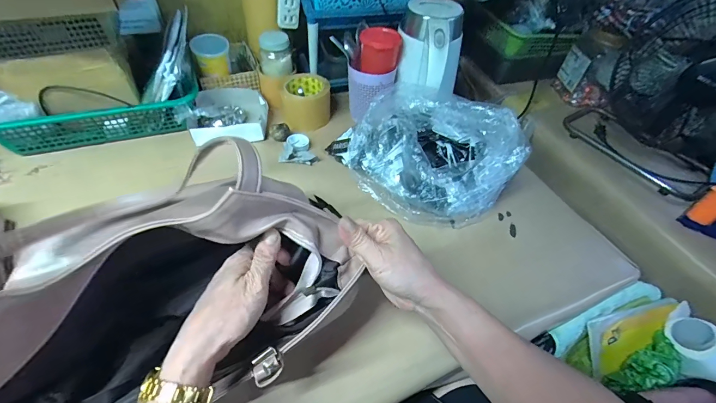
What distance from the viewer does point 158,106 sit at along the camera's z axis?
2.008ft

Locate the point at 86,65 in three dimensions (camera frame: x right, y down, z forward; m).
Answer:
(-0.469, -0.236, 0.585)

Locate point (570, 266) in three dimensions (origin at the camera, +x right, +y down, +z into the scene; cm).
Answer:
(35.6, 10.9, 56.6)

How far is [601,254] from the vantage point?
55.5 cm

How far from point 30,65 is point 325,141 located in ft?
1.627

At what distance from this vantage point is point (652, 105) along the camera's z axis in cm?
69.5

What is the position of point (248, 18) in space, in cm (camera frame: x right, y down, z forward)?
(-23.3, -39.1, 72.1)

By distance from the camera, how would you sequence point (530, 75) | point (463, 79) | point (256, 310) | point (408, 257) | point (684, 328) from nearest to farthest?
point (256, 310), point (408, 257), point (684, 328), point (530, 75), point (463, 79)

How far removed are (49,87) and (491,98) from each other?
0.980 meters

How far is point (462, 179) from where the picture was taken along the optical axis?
0.561 m

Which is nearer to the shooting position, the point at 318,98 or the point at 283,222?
the point at 283,222

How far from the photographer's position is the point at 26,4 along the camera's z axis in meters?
0.483

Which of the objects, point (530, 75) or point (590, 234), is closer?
point (590, 234)

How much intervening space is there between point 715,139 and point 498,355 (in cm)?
69.9

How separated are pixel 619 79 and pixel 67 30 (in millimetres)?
999

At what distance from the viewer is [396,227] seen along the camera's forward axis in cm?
33.3

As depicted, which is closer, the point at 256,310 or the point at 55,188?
the point at 256,310

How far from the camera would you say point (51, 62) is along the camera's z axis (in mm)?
559

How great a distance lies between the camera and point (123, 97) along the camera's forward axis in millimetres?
637

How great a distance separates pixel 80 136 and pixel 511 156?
0.745m

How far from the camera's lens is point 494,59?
36.07 inches

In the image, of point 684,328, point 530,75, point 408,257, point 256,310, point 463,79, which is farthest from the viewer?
point 463,79

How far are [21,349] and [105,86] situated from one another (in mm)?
532
